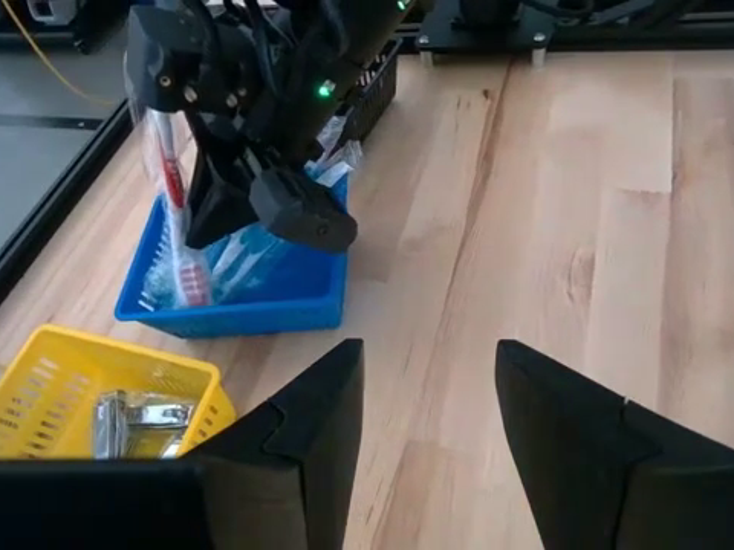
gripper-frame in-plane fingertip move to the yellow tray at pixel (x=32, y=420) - 24.8 cm to the left; 14.6 cm down
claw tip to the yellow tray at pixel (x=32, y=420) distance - 33.9 cm
